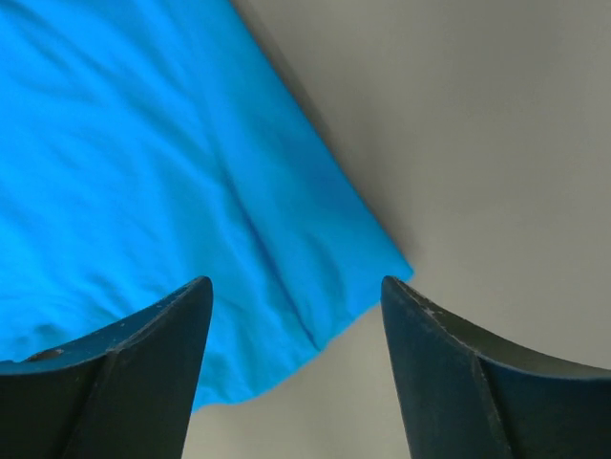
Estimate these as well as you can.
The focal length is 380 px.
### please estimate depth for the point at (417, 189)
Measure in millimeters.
184

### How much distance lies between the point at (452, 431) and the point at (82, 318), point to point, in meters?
0.243

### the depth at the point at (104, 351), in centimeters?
7.6

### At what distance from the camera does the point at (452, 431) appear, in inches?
3.2

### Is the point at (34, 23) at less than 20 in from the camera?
yep

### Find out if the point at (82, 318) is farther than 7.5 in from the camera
yep

